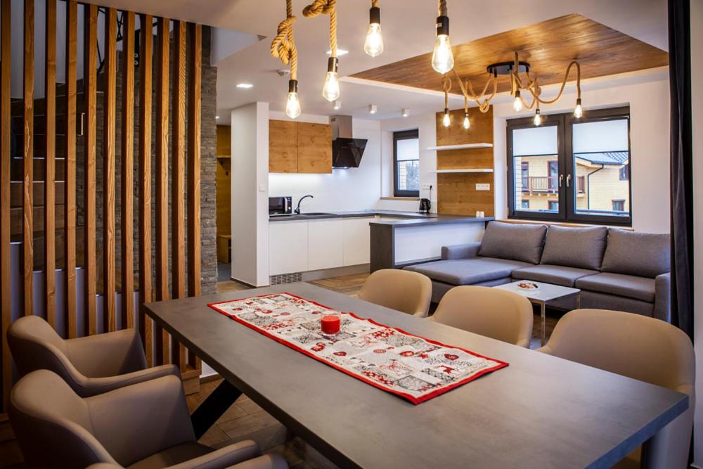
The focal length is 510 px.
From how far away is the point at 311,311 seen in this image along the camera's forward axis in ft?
7.98

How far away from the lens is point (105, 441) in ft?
5.36

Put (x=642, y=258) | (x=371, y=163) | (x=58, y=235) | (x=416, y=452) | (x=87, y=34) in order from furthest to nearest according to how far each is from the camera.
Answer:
(x=371, y=163)
(x=642, y=258)
(x=58, y=235)
(x=87, y=34)
(x=416, y=452)

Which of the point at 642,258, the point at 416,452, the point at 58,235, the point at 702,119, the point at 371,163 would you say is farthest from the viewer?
the point at 371,163

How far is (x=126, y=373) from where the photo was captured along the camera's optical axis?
2.36m

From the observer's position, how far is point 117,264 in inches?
155

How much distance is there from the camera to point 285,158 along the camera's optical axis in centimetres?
707

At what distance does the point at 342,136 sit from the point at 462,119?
1756 mm

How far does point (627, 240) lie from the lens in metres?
5.03

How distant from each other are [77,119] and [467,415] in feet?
12.7

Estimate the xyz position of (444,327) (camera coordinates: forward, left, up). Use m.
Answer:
(2.15, -0.39, -0.39)

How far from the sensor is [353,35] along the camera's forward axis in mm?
3404

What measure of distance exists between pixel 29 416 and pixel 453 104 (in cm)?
618

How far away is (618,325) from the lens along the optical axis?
200 centimetres

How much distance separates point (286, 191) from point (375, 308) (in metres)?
5.20

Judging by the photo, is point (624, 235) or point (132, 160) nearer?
point (132, 160)

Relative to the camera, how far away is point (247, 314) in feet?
7.75

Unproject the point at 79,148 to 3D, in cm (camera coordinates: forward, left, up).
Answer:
(432, 230, 72)

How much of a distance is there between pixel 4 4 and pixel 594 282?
188 inches

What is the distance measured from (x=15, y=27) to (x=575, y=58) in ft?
15.7

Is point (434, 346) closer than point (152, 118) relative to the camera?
Yes

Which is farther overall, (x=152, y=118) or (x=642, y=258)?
(x=642, y=258)

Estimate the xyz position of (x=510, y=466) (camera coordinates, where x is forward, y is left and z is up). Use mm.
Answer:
(1048, -325, -475)
